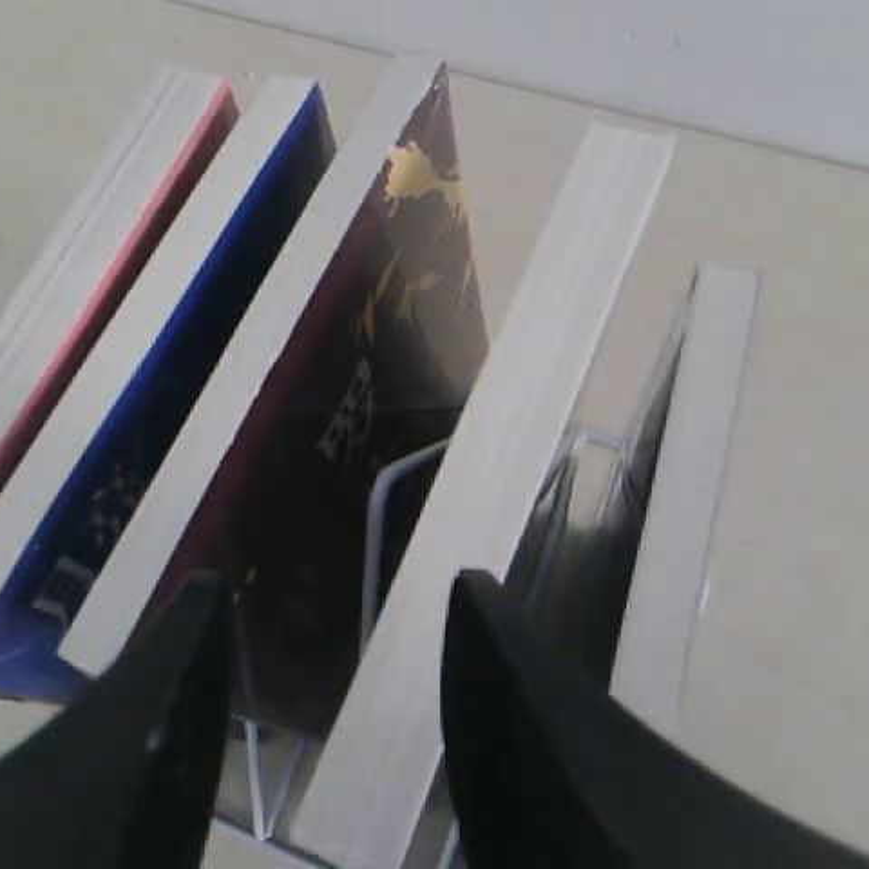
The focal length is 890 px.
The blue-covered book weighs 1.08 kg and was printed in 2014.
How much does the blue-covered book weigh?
1.08 kg
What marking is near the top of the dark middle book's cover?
Irregular gold splotches
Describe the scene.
Five books stand in a wire rack on a pale beige surface, with their white page edges facing up. The covers that show include a red one, a blue one and a dark maroon-brown one with gold patches. Two dark, blurry gripper fingers reach in from the bottom of the photo.
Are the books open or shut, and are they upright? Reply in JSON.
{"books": "shut", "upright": true}
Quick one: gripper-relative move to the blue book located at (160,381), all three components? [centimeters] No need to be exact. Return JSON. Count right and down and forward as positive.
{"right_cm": -4, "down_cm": -1, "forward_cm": 7}
